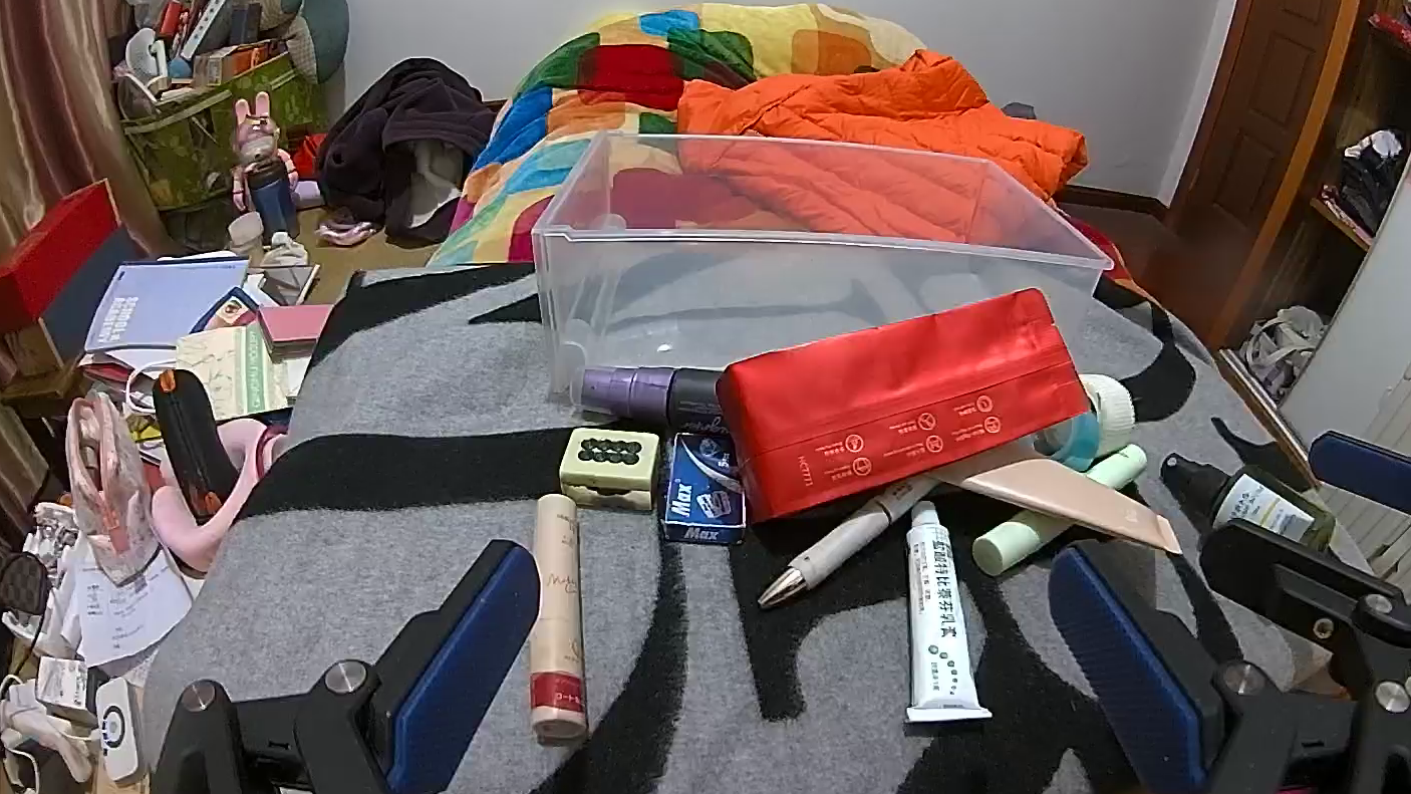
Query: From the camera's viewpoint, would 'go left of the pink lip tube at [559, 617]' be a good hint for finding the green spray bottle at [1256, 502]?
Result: no
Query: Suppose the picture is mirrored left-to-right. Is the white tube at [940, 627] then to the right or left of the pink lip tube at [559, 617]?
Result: left
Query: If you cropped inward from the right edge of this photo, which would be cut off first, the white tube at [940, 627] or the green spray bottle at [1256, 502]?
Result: the green spray bottle
